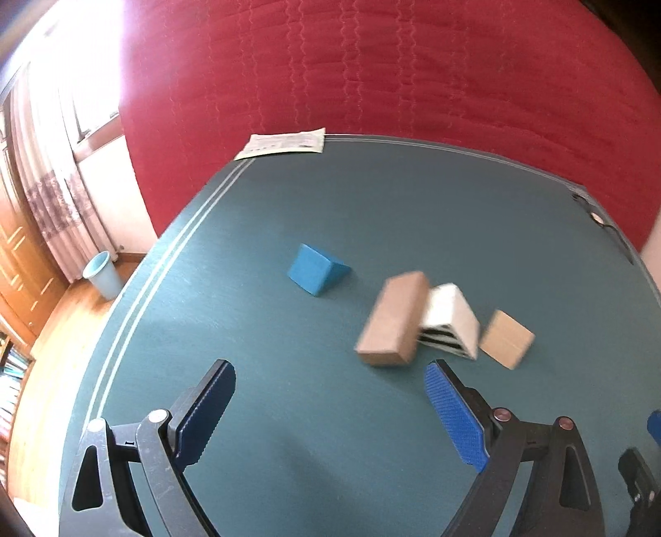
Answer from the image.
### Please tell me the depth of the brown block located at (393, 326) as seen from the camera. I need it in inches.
5.2

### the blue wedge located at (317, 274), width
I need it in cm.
3.7

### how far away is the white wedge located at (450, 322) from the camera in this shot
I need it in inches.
5.0

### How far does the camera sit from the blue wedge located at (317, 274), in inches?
6.9

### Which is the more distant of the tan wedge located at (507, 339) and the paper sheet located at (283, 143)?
paper sheet

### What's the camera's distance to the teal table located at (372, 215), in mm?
238

